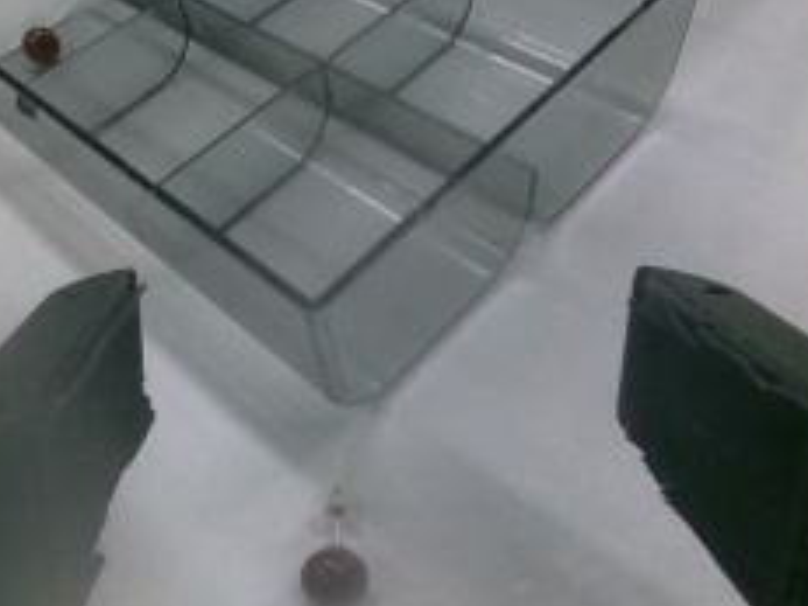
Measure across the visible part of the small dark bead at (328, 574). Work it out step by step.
Physical span ≈ 1.1 cm
Edge pixels: (302, 574), (365, 574)
Span in the image = 365 - 302 = 63 px
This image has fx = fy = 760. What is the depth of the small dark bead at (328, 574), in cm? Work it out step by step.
Distance from the camera = focal length × physical span / span in the image = 760 × 1.1 / 63 = 13.3 cm
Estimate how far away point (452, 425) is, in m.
0.150
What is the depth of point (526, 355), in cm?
15.7
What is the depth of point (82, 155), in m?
0.159
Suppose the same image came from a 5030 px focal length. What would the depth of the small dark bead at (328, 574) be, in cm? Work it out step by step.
Distance from the camera = focal length × physical span / span in the image = 5030 × 1.1 / 63 = 87.8 cm
